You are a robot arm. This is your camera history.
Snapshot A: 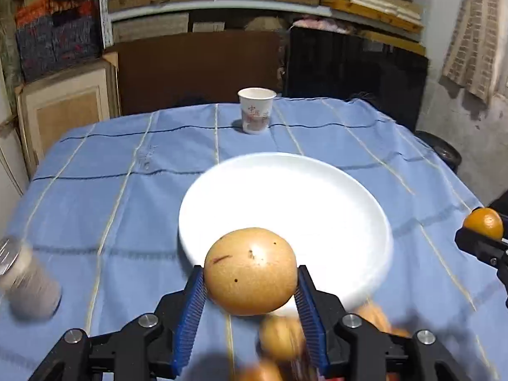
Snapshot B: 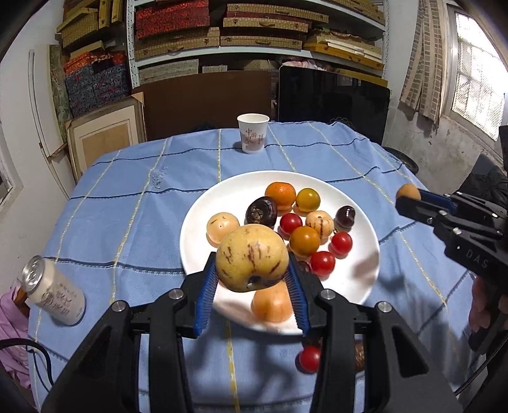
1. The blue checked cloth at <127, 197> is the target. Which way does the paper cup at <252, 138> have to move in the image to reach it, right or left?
left
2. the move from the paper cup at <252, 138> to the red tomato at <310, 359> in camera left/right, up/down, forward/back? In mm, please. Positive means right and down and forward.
(52, 295, -284)
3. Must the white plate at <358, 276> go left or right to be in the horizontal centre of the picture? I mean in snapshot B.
left
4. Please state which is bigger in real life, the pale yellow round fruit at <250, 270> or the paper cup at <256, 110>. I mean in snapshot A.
paper cup
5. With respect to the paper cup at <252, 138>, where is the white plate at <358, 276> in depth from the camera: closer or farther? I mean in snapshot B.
closer
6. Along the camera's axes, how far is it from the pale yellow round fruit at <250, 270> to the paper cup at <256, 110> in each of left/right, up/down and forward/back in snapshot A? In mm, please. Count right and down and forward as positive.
(13, -216, 367)
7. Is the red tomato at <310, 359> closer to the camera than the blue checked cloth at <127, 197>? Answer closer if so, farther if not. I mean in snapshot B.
closer
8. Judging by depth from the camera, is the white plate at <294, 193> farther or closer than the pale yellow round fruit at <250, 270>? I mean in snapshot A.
farther
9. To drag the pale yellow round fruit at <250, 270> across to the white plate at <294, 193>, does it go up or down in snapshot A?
up
